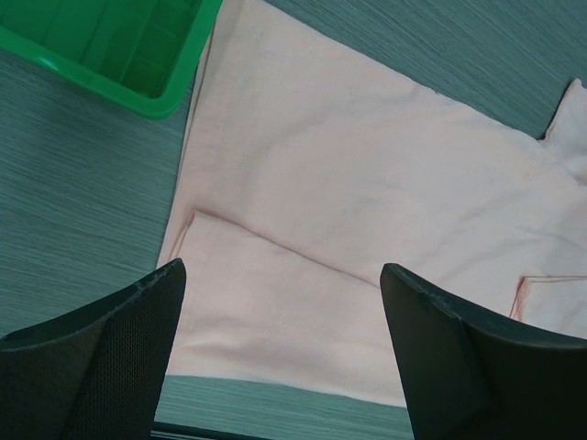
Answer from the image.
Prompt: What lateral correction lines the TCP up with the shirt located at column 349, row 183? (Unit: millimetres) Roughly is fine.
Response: 58mm to the right, roughly.

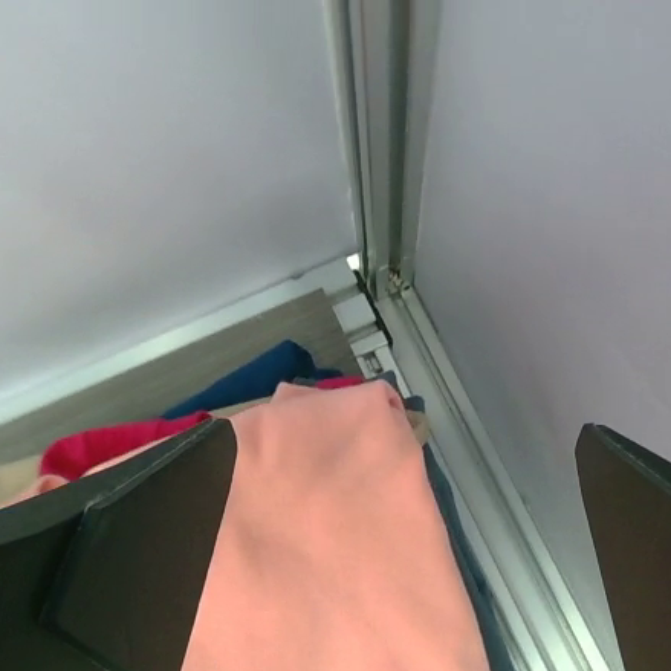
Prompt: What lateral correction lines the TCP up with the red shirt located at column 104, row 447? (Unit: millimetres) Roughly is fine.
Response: 143mm to the left, roughly.

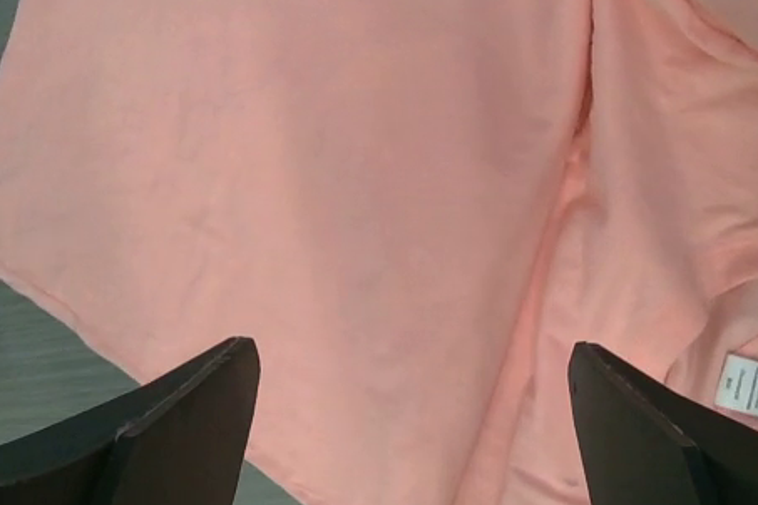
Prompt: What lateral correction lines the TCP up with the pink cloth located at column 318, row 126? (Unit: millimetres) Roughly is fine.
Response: 58mm to the left, roughly.

